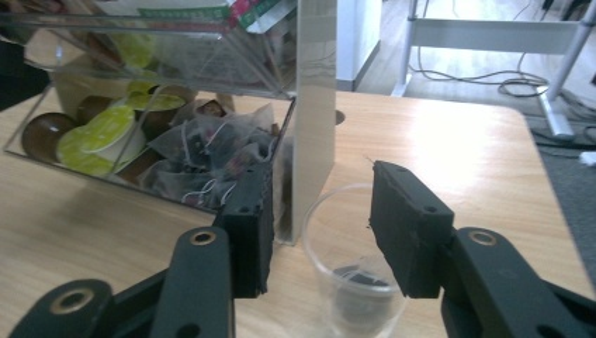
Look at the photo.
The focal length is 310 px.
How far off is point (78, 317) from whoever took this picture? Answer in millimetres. 49 millimetres.
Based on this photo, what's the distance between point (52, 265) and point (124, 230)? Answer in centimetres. Close to 6.1 centimetres.
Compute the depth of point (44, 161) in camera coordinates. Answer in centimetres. Somewhere near 25.9 centimetres.
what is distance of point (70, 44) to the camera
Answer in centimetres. Point (70, 44) sits about 25.8 centimetres away.
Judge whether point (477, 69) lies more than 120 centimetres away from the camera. Yes.
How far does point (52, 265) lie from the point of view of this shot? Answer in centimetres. About 26.8 centimetres from the camera.
